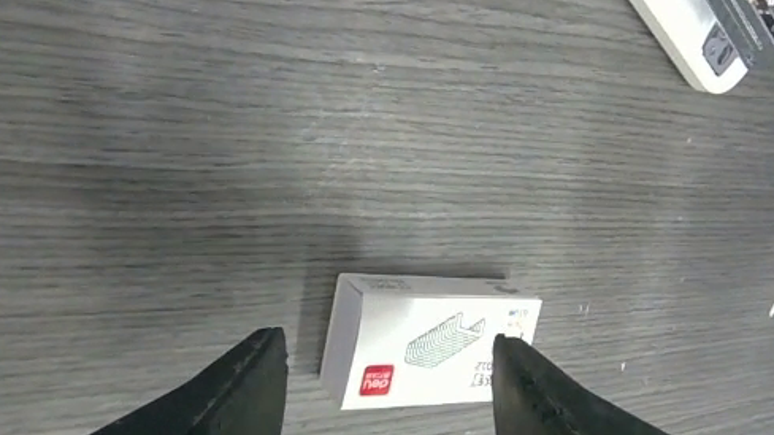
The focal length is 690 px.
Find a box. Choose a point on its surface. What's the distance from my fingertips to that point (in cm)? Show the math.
Where the fingertips would meet: at (383, 347), depth: about 14.9 cm
Box: at (414, 324), depth: about 16.9 cm
Ahead = object depth - fingertip depth = 16.9 - 14.9 = 2.0 cm
Right of the fingertips: about 0.7 cm
Down from the fingertips: about -0.3 cm
Distance = sqrt(ahead^2 + right^2 + down^2) = sqrt(2.0^2 + 0.7^2 + (-0.3)^2) = 2.1 cm
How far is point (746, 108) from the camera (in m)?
0.225
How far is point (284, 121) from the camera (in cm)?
15.4
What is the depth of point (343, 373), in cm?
16.7
